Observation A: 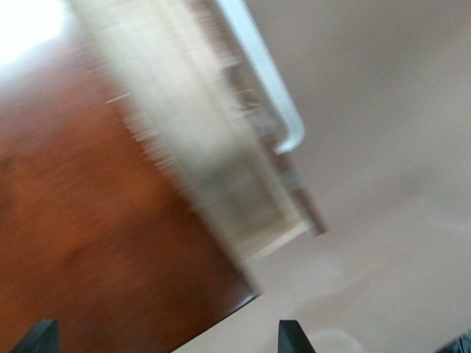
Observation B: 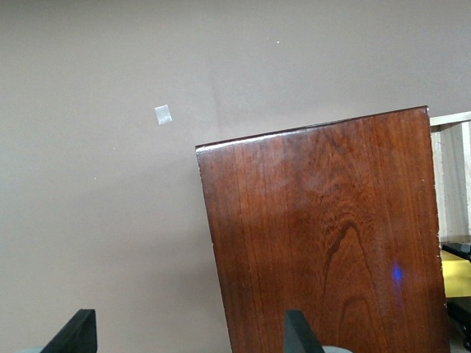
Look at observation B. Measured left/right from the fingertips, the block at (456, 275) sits 31.8 cm right.
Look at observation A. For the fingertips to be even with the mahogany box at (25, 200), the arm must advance 12.7 cm.
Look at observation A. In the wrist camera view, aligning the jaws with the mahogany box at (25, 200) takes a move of 11.8 cm left and 4.6 cm up.
